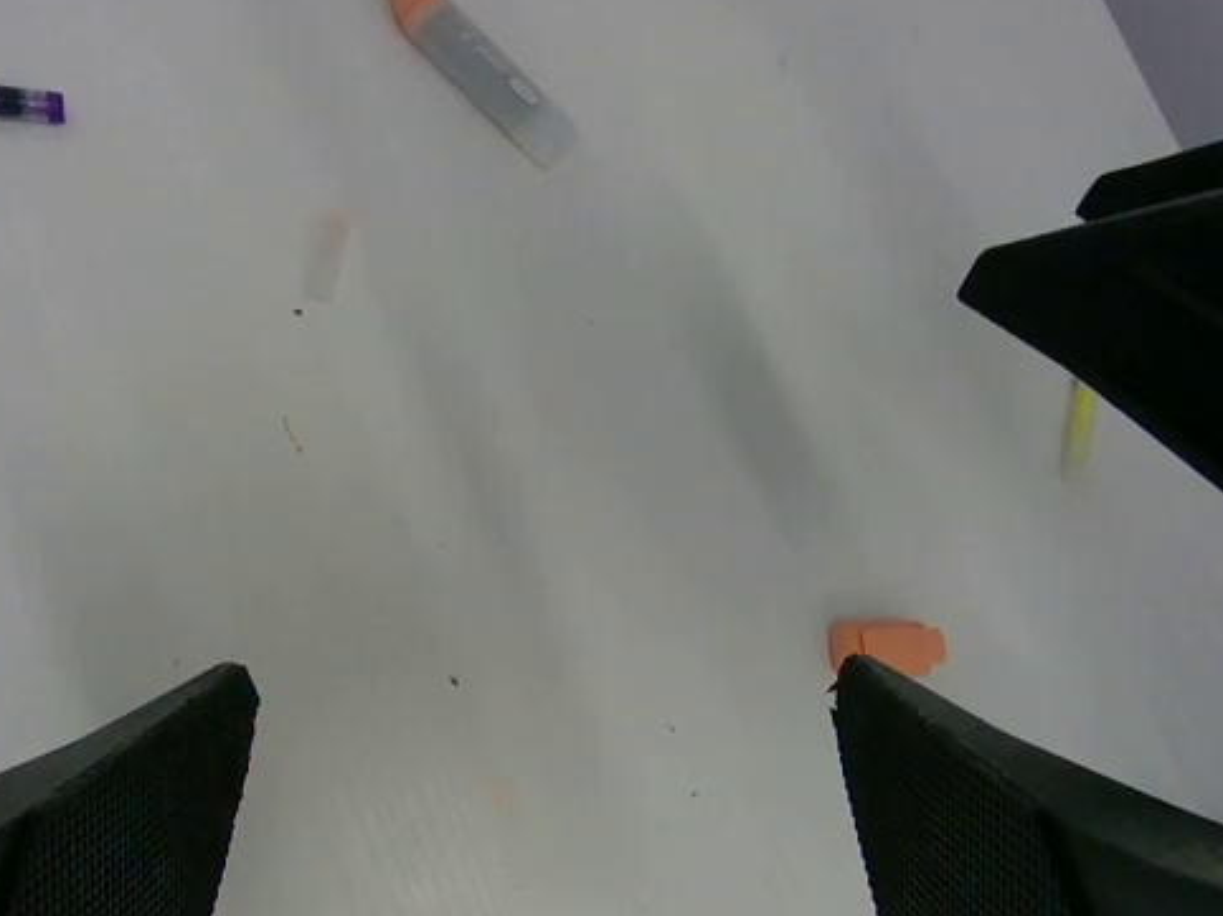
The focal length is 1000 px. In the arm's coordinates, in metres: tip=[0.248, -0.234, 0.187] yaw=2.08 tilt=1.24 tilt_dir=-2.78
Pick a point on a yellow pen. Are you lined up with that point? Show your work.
Yellow pen: pixel (1082, 422)
Going straight down, the gripper lands at: (313, 791)
Gap right in the image ≈ 0.362 m
Gap up in the image ≈ 0.189 m
Image right, in the arm's axes = (cos(yaw), sin(yaw)) = (cos(2.08), sin(2.08)) = (-0.487, 0.873)
Image up, in the arm's axes = (-sin(yaw), cos(yaw)) = (-0.873, -0.487)
Move = gap right × image right + gap up × image up = 0.362 × (-0.487, 0.873) + 0.189 × (-0.873, -0.487) = (-0.341, 0.224) m
Target = tip + move = (0.248, -0.234) + (-0.341, 0.224) = (-0.093, -0.010) m
Length of the move = √((-0.341)² + 0.224²) = 0.408 m
Lined up (within 0.02 m)? 0.408 ≥ 0.02, so no
